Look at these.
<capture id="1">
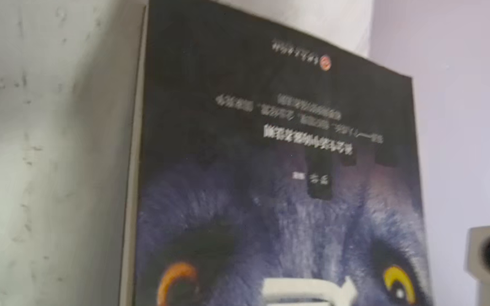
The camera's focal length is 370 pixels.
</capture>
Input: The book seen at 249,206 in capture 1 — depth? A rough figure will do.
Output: roughly 142 mm
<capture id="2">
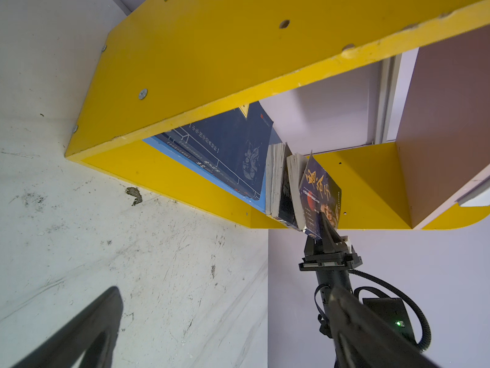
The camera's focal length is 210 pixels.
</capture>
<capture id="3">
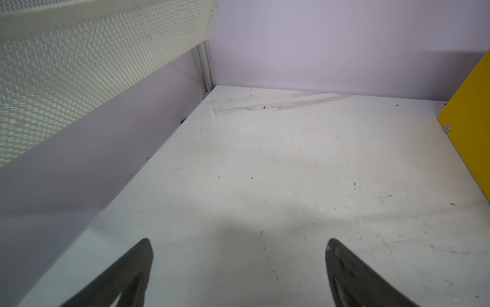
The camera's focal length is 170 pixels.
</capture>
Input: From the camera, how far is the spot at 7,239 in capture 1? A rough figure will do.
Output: roughly 107 mm
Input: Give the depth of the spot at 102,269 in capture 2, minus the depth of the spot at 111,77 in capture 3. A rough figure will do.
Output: 132 mm
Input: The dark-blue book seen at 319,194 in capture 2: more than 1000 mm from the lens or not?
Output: no
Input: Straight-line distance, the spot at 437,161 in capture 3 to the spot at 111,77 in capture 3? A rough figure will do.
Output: roughly 368 mm
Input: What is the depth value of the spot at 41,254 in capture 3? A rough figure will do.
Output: roughly 203 mm
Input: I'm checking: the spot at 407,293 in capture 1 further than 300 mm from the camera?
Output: no
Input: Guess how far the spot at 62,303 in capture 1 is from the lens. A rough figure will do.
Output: roughly 126 mm
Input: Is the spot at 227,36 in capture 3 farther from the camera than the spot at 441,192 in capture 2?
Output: yes
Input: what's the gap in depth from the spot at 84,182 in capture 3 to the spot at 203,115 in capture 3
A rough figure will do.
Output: roughly 128 mm
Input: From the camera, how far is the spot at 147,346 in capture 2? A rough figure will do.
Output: roughly 309 mm
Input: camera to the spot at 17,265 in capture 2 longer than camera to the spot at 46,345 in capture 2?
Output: yes
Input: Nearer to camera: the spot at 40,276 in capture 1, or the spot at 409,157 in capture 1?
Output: the spot at 40,276 in capture 1
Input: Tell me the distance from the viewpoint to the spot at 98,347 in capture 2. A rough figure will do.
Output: roughly 76 mm
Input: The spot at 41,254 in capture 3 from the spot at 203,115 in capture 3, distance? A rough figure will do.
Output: roughly 291 mm
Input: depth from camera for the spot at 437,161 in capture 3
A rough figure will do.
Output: roughly 221 mm
